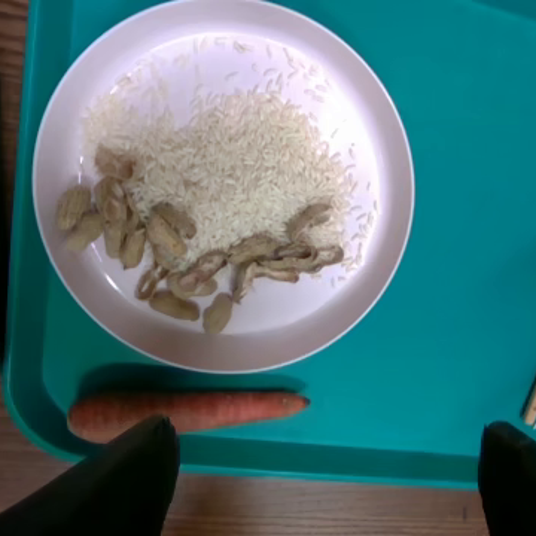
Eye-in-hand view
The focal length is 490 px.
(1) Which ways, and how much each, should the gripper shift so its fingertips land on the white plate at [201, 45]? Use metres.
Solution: 0.06 meters to the left, 0.07 meters up, 0.19 meters forward
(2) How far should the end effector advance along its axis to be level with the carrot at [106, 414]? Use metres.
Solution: ~0.12 meters
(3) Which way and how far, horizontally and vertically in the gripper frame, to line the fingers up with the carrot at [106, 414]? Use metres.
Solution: 0.12 meters to the left, 0.11 meters down
